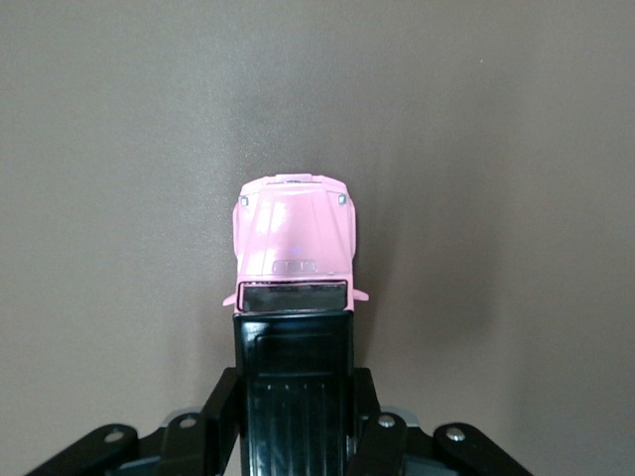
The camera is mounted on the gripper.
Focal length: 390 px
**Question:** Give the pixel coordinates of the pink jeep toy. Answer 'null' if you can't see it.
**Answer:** (294, 244)

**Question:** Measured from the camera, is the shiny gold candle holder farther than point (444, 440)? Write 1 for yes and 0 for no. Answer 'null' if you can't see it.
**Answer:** null

